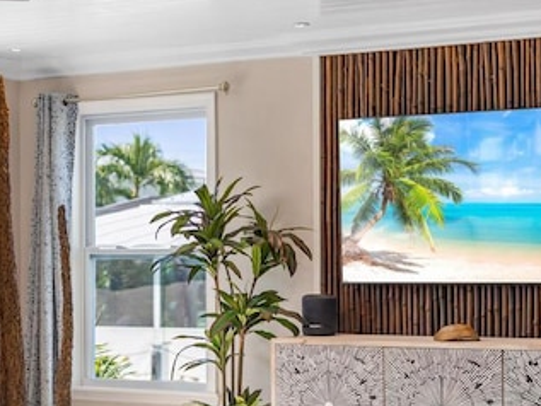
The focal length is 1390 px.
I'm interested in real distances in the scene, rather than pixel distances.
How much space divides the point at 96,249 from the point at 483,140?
8.60ft

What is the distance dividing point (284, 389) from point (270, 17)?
1945mm

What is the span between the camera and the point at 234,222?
8.06m

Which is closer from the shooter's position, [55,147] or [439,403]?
[439,403]

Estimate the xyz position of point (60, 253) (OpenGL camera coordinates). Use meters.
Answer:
(-1.23, -0.29, -8.06)

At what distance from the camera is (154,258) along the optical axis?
839 cm

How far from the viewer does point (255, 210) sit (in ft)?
25.0

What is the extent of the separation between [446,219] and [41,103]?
270 centimetres

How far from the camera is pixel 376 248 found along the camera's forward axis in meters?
7.54

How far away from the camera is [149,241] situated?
840cm

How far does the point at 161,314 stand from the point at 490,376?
2.37 meters

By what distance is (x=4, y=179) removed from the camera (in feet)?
22.1

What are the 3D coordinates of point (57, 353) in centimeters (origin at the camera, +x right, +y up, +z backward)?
(-131, -93, -845)

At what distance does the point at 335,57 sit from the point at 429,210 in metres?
1.06

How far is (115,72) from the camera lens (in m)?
8.49

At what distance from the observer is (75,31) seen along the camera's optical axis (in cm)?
758

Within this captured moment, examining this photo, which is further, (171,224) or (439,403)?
(171,224)

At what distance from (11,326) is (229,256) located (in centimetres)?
158

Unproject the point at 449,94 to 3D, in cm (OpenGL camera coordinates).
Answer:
(95, 57, -746)

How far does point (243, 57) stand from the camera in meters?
8.04

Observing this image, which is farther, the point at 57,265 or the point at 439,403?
the point at 57,265
